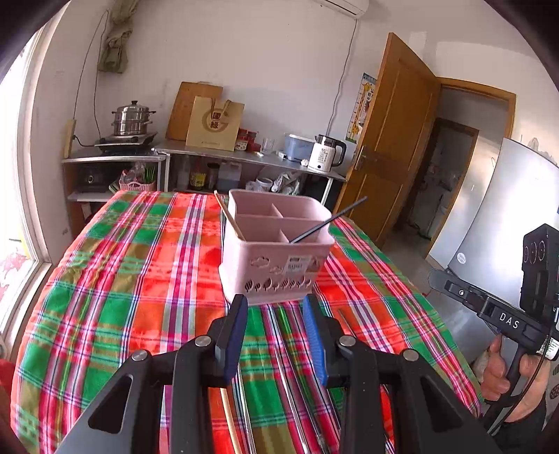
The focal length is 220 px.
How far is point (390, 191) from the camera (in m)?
1.596
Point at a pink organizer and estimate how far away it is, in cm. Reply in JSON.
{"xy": [266, 268], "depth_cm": 28.5}
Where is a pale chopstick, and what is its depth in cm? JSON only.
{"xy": [236, 226], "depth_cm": 26.6}
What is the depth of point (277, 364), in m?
0.236
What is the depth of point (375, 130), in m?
1.196
